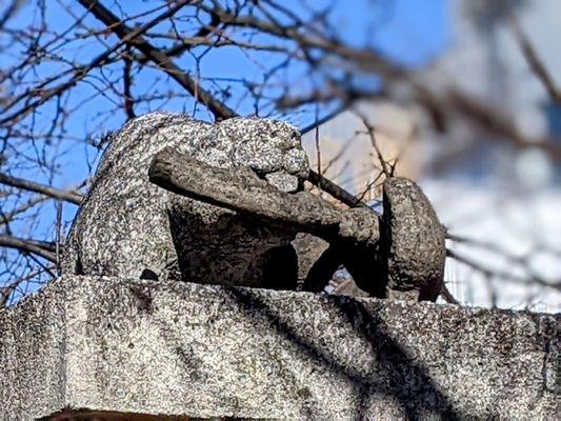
<question>What's the 3D distance the stone sculpture at <245, 214> to the surface at <149, 321>? Measure in meters.</question>
<answer>approx 0.24 meters</answer>
<question>From the camera, how far is the stone sculpture at <245, 214>? Measure in meters.</question>
<answer>2.41 meters from the camera.</answer>
<question>What is the distance between the camera and the surface at <94, 268>? Measure in meters.</question>
<answer>Around 2.56 meters.</answer>
<question>How far off is the surface at <469, 65> from whoever took this picture? Measure in meters.</question>
<answer>I'd say 1.17 meters.</answer>
<question>From where this photo was taken, how far away is the surface at <149, 321>? Measure in meters.</question>
<answer>Approximately 2.31 meters.</answer>
<question>i need the depth for the surface at <514, 13>
Measure in meters.</question>
<answer>About 1.17 meters from the camera.</answer>
<question>So how far is the surface at <514, 13> from the surface at <469, 65>? Measure in meters.</question>
<answer>About 0.05 meters, straight-line.</answer>
